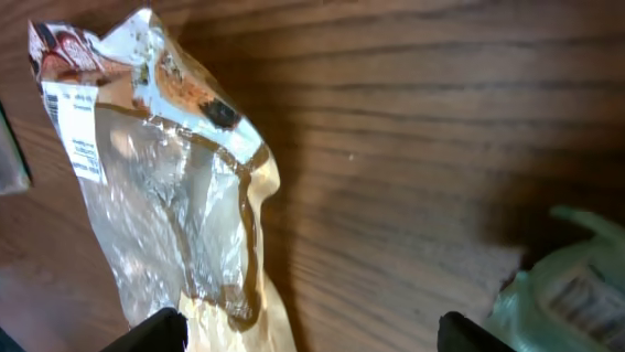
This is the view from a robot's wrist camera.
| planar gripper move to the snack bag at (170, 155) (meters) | left by 0.056, up by 0.030 |
